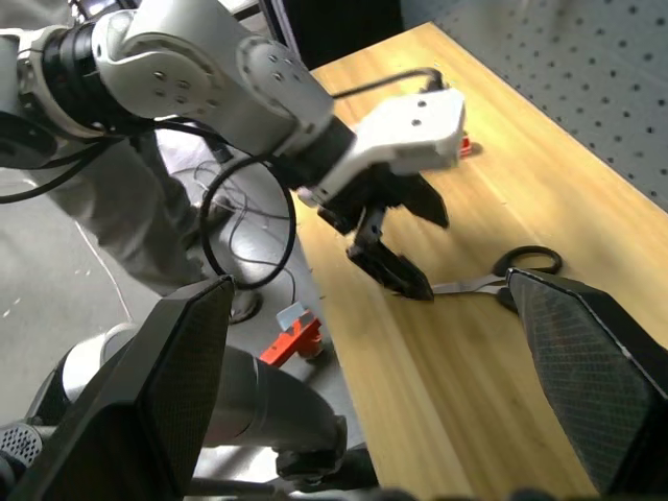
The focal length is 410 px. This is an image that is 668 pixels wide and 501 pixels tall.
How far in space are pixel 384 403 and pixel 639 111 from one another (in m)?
0.296

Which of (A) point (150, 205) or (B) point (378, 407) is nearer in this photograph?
(B) point (378, 407)

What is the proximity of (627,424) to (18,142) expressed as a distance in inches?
12.52

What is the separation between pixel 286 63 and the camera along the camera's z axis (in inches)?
9.35

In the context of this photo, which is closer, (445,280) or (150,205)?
(445,280)

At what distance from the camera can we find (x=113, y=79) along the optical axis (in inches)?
8.61

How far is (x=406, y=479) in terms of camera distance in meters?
0.270

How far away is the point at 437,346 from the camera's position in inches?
12.40

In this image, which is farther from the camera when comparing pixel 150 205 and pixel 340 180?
pixel 150 205

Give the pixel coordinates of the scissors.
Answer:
[521,267]

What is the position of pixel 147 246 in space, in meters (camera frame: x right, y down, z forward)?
(-0.412, -0.009, 0.920)

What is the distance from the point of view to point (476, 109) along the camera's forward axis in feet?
1.523

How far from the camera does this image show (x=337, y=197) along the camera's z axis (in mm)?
271

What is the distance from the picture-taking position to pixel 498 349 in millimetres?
301

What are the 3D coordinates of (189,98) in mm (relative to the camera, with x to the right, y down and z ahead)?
(-79, -85, 227)

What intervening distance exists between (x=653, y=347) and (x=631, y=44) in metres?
0.326

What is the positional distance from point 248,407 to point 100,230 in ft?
2.087

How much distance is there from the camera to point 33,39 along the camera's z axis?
0.763 feet
